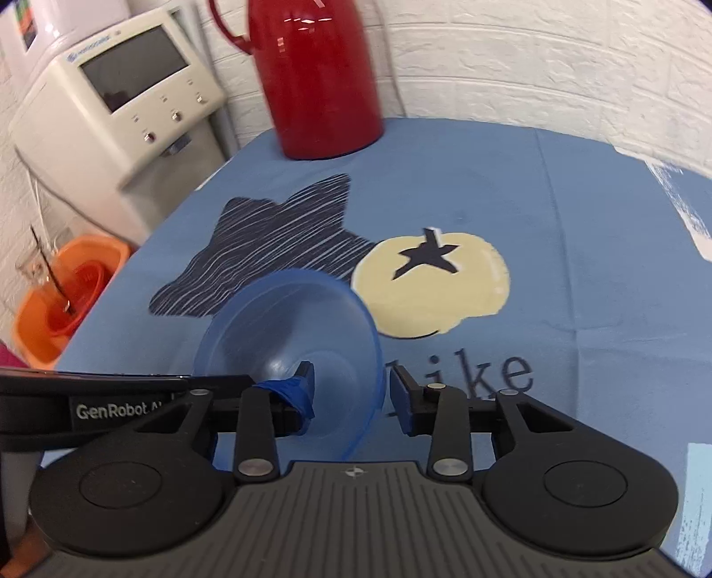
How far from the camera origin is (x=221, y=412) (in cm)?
8.2

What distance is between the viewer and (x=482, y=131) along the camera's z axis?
35.5 cm

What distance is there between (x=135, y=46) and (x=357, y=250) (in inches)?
17.76

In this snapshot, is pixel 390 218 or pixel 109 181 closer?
pixel 390 218

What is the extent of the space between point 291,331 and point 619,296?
0.216 m

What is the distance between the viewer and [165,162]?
1.413 feet

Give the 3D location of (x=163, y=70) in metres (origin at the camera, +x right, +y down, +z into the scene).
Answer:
(-0.279, -0.320, 0.344)

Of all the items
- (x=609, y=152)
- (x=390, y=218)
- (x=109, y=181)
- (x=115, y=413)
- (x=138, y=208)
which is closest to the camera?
(x=115, y=413)

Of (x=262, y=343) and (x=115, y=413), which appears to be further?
(x=262, y=343)

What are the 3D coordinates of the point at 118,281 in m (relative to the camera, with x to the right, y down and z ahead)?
(-0.256, -0.009, 0.293)

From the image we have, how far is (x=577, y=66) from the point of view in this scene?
0.263 metres

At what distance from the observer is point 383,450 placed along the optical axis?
14.2 centimetres

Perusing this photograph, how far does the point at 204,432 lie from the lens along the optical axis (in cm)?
7.1

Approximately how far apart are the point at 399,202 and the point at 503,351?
0.161 m

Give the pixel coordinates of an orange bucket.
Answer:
[58,306]

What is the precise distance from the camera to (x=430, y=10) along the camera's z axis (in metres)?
0.283

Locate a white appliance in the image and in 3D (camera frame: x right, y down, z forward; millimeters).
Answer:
(119, 102), at (-308, -245, 299)

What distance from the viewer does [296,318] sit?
155 millimetres

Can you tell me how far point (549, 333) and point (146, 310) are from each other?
314mm

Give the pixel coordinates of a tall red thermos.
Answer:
[316,80]
